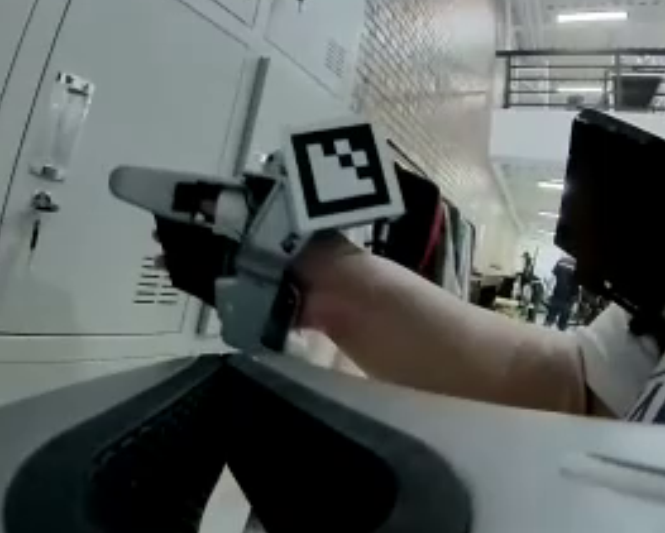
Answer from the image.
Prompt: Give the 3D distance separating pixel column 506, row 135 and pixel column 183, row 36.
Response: around 198.9 inches

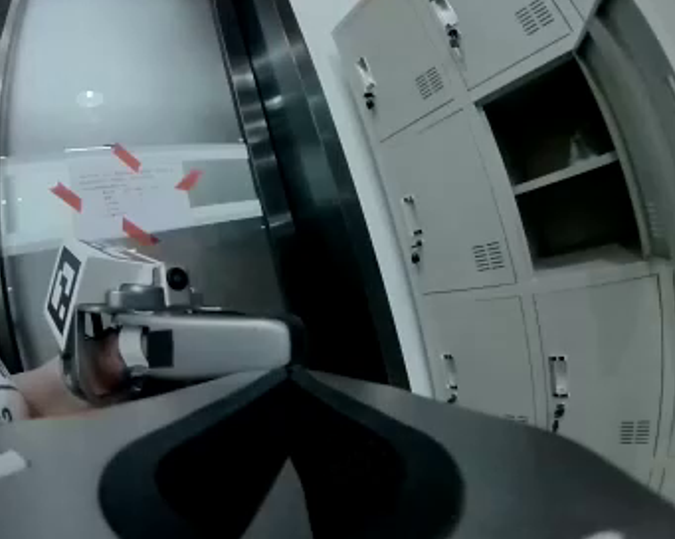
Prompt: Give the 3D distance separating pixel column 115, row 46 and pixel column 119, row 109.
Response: around 9.6 inches

